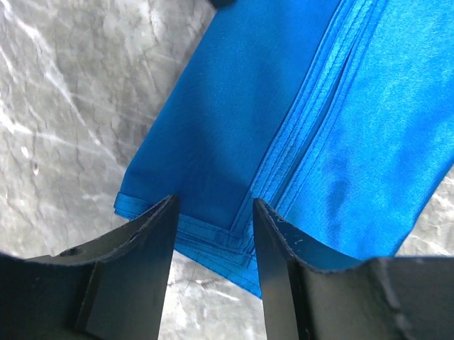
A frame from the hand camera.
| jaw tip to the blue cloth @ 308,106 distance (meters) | 0.08 |
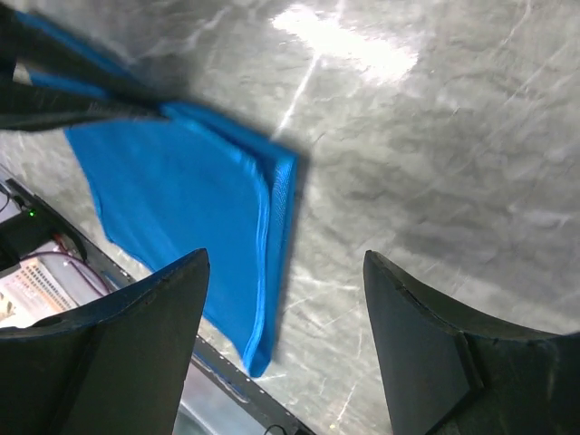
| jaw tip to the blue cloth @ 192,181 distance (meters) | 0.11 |
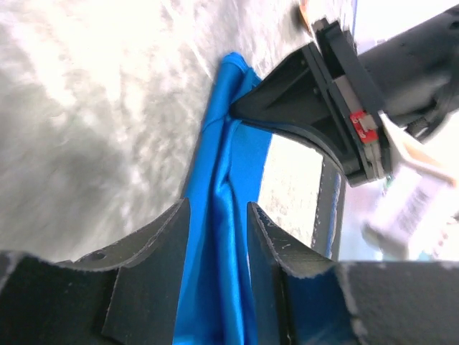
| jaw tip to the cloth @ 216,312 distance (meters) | 0.11 |
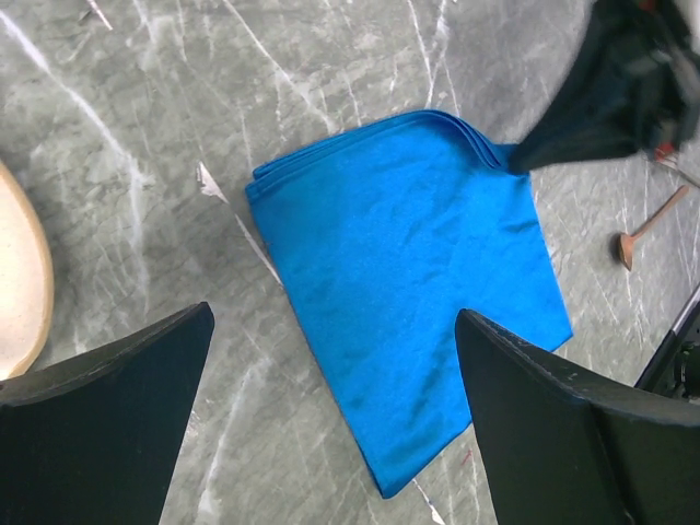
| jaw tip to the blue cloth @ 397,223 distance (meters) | 0.18 |
